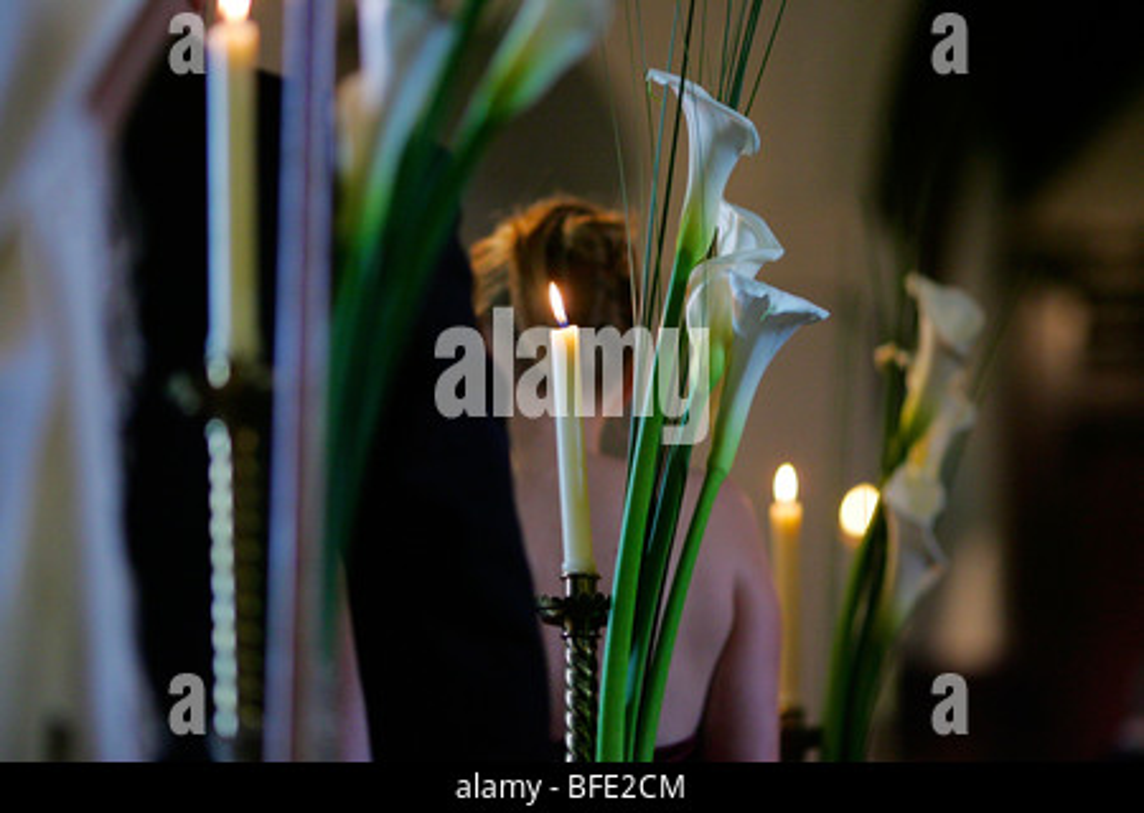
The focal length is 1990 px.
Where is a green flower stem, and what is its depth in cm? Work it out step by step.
Position in the image: (639, 529)
Endpoints: (603, 758), (685, 245)
Apparent span = sqrt((685 - 603)**2 + (758 - 245)**2) = 520 px
Physical span ~ 40.3 cm
Depth = focal length * physical span / apparent span = 1990 * 40.3 / 520 = 154.2 cm
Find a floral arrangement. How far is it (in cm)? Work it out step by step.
Position in the image: (901, 509)
Endpoints: (845, 758), (957, 290)
Apparent span = sqrt((957 - 845)**2 + (758 - 290)**2) = 481 px
Physical span ~ 43.9 cm
Depth = focal length * physical span / apparent span = 1990 * 43.9 / 481 = 181.6 cm
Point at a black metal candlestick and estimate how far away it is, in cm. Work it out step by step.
Position in the image: (237, 542)
Endpoints: (232, 369), (242, 760)
Apparent span = sqrt((242 - 232)**2 + (760 - 369)**2) = 391 px
Physical span ~ 23.7 cm
Depth = focal length * physical span / apparent span = 1990 * 23.7 / 391 = 120.6 cm
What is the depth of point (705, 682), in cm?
173.0
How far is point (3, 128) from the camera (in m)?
1.20
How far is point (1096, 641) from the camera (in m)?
1.85
